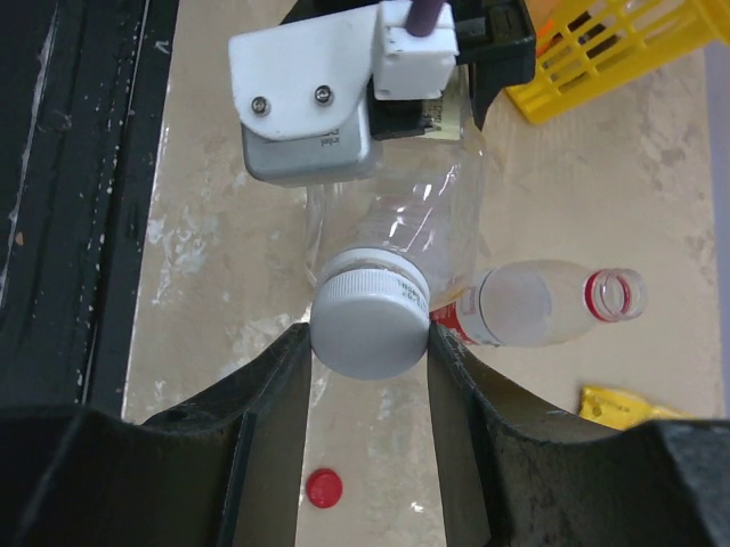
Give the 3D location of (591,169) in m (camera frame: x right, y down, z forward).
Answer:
(0.269, -0.137, 0.550)

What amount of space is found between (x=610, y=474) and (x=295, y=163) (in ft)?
0.394

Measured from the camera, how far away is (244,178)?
411 millimetres

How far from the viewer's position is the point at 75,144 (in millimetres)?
365

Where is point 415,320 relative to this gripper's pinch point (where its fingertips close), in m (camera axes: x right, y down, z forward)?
(0.014, -0.006, -0.012)

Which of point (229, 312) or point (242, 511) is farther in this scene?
point (229, 312)

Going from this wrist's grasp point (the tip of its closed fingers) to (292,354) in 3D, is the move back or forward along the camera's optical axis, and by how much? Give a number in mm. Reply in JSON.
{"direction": "back", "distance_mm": 38}

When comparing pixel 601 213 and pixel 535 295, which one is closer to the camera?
pixel 535 295

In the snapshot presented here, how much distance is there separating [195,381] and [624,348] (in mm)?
477

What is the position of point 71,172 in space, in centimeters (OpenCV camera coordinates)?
(-24.7, -8.8, 36.1)

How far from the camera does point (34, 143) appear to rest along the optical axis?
1.160 ft

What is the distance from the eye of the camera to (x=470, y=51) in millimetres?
162

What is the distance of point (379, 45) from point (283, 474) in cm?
10.1

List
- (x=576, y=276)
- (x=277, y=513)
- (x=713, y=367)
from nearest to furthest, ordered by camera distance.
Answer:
1. (x=277, y=513)
2. (x=576, y=276)
3. (x=713, y=367)

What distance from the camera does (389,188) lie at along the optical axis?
0.168 meters

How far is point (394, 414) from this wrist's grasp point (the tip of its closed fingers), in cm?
30.2

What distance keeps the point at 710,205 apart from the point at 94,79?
74.6 centimetres

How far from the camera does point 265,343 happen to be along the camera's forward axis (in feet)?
1.310

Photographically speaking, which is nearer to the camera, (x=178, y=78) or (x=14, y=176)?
(x=14, y=176)

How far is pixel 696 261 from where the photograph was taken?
59.3 centimetres

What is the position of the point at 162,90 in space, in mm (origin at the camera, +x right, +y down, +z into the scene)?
(-189, -170, 397)

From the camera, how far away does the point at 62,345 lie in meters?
0.346

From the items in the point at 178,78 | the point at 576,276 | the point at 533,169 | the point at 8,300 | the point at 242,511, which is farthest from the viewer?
the point at 533,169

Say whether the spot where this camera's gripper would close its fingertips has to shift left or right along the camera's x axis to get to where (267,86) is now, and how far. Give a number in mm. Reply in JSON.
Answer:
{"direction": "left", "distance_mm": 30}

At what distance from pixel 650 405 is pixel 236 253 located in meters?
0.497

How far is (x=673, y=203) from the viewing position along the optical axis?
1.943 ft

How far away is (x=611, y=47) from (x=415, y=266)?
0.357 m
